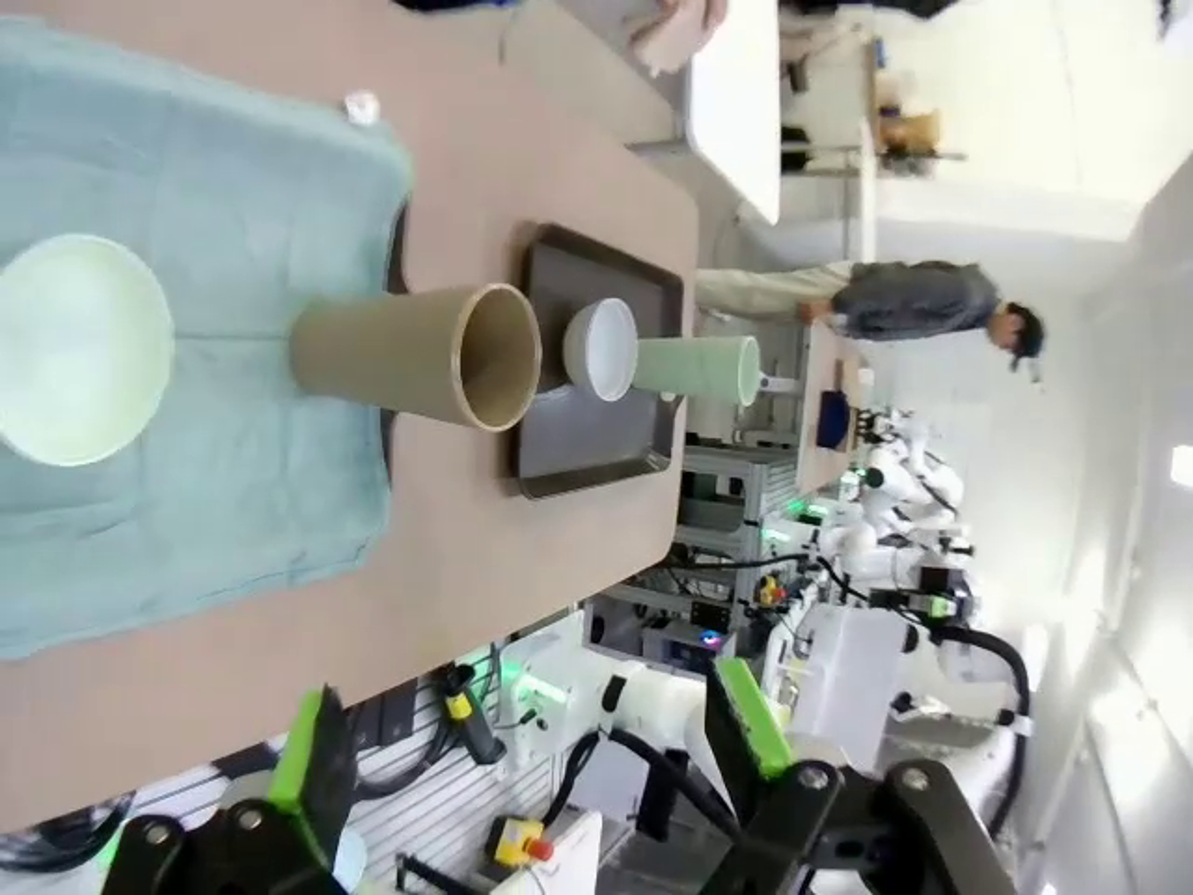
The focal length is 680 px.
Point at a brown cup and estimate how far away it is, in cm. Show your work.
Location: (420, 355)
Edges: (415, 293), (415, 414)
Size in pixels = 414 - 293 = 121 px
Real size: about 7.2 cm
Depth = focal length * real size / size in pixels = 680 * 7.2 / 121 = 40.5 cm
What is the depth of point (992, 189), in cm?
342.3
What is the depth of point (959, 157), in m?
3.55
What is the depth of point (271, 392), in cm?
43.0
